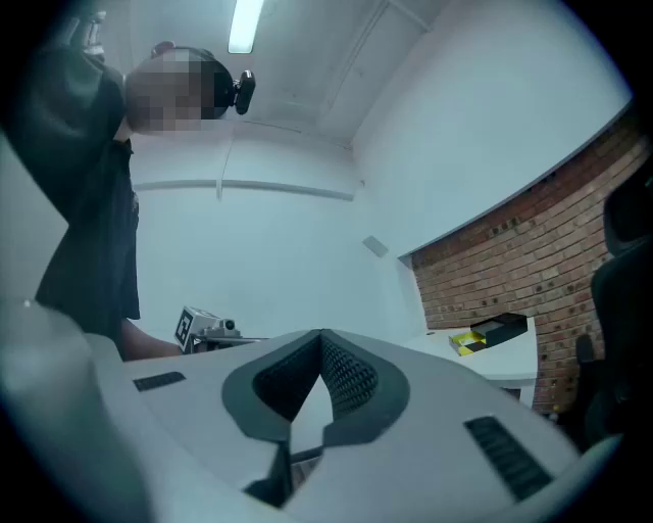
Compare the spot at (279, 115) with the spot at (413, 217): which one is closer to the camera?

spot at (413, 217)

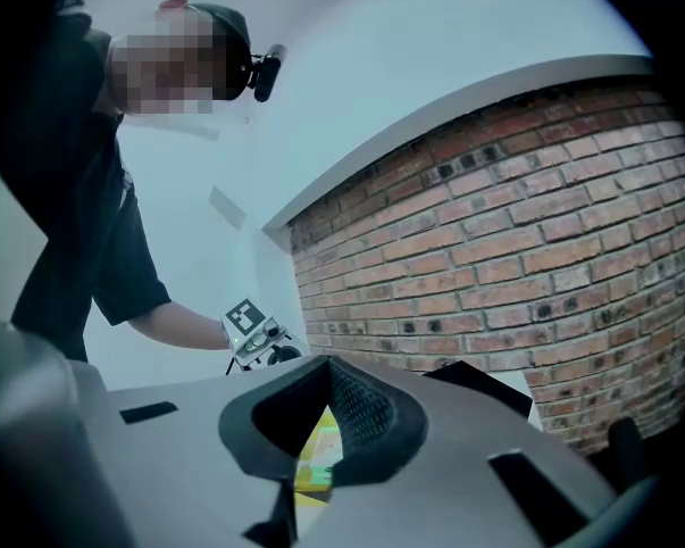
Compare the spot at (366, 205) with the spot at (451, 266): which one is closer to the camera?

spot at (451, 266)

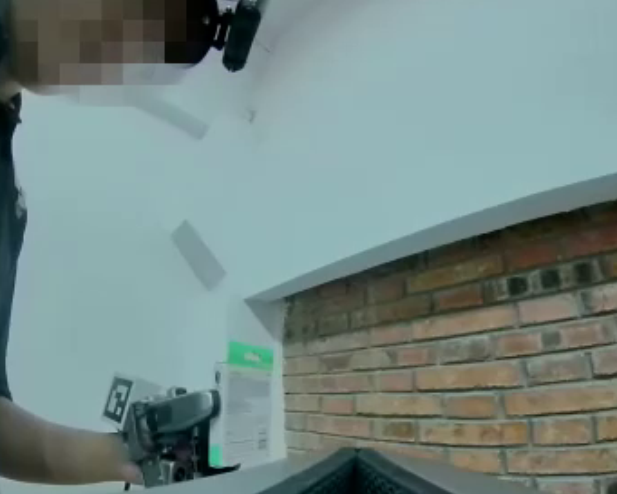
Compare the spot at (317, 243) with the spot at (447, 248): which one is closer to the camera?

spot at (447, 248)

